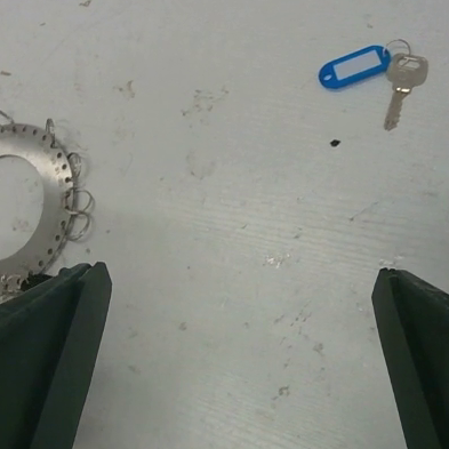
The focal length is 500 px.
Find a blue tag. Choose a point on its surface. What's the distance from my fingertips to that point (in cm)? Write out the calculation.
Where the fingertips would meet: at (239, 274), depth ≈ 14.9 cm
Blue tag: at (362, 64), depth ≈ 33.3 cm
Ahead = object depth - fingertip depth = 33.3 - 14.9 = 18.4 cm
Right of the fingertips ≈ 7.9 cm
Down from the fingertips ≈ -11.8 cm
Straight-line distance = sqrt(ahead^2 + right^2 + down^2) = sqrt(18.4^2 + 7.9^2 + (-11.8)^2) = 23.2 cm
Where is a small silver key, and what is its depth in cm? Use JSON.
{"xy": [406, 71], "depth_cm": 32.5}
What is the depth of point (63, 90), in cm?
40.3
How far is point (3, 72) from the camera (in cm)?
42.6
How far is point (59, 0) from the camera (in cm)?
42.6
